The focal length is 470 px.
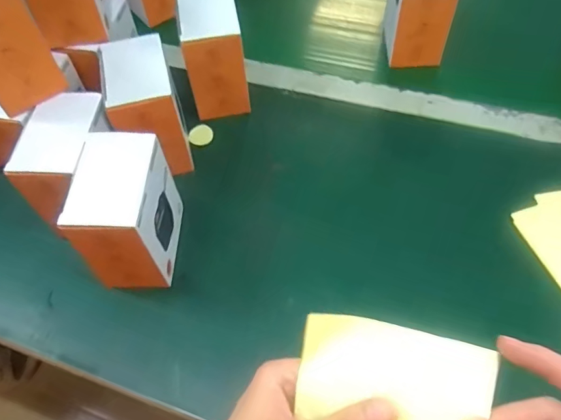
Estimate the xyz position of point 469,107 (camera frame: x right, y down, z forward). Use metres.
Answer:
(0.221, -0.119, 0.564)

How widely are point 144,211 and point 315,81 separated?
0.318 metres

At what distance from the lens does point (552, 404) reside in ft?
0.817

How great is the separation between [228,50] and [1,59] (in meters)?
0.221

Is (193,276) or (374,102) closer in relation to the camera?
(193,276)

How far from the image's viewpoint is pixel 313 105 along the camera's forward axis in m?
0.587

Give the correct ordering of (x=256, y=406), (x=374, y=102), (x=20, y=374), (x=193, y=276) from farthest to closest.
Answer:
(x=20, y=374)
(x=374, y=102)
(x=193, y=276)
(x=256, y=406)

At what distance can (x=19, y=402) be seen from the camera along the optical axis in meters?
1.151

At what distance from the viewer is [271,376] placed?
288 millimetres

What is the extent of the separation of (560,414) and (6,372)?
127.2cm

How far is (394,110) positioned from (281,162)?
0.159m

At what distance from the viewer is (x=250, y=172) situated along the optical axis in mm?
524

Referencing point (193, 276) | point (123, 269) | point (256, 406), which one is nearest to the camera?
point (256, 406)

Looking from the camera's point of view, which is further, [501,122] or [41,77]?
[501,122]

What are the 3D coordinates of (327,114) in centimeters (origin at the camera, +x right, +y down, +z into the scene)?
(5.7, -11.6, 57.8)

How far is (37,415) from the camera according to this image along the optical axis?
1165 mm

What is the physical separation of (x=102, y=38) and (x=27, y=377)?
3.376 ft

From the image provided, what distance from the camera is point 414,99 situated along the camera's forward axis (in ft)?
1.900

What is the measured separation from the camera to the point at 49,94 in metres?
0.449

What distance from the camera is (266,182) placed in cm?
51.4

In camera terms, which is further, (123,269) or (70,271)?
(70,271)

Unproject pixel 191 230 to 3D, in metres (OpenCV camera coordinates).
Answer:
(-0.093, 0.021, 0.481)

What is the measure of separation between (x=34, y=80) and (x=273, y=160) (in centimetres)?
25.0
